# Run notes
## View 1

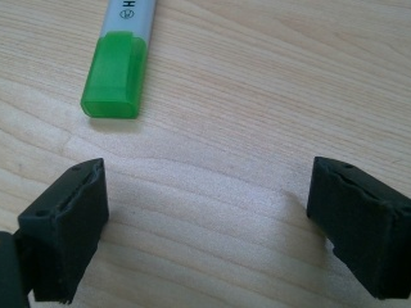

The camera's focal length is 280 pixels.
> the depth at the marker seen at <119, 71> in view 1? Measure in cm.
11.9 cm
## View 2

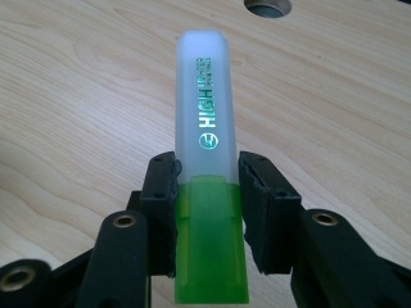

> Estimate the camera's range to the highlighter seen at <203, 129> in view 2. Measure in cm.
10.9 cm
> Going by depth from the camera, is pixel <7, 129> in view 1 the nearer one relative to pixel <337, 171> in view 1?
no
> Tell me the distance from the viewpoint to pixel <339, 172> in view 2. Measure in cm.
20.4 cm
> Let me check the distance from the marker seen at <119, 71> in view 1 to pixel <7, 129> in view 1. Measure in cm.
5.8 cm
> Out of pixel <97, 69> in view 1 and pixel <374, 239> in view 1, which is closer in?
pixel <374, 239> in view 1
